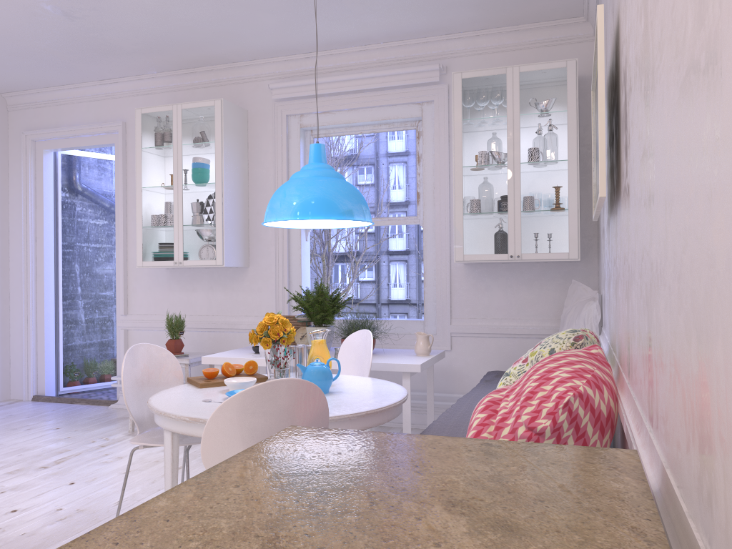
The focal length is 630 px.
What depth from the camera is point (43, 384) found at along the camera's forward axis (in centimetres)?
605

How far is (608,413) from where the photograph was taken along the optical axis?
6.30ft

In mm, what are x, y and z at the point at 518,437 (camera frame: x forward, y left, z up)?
(1910, -460, -490)

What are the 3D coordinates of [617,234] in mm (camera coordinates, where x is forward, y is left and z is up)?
(2258, -898, 141)

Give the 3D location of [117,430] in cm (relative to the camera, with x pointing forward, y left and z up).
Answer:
(480, 188, -118)

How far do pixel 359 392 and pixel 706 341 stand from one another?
2208 mm

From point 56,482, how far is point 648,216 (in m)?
3.51

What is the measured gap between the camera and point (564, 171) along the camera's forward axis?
4.12m

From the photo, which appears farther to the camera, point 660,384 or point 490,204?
point 490,204

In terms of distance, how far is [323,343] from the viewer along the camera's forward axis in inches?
118

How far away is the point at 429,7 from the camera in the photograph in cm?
422

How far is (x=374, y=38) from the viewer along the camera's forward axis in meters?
4.76

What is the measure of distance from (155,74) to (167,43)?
29.6 inches

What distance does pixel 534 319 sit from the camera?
15.0 feet

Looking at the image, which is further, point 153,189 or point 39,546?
point 153,189

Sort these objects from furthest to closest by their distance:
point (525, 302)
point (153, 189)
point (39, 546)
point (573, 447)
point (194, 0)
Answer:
point (153, 189) → point (525, 302) → point (194, 0) → point (39, 546) → point (573, 447)

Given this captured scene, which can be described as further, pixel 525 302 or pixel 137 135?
pixel 137 135

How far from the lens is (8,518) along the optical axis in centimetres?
305

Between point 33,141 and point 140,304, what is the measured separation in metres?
1.98

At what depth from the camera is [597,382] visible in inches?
75.7

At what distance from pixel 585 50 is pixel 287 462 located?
13.9ft

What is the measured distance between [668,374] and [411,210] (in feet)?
13.3

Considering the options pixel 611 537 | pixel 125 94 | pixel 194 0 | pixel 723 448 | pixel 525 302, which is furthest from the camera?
pixel 125 94
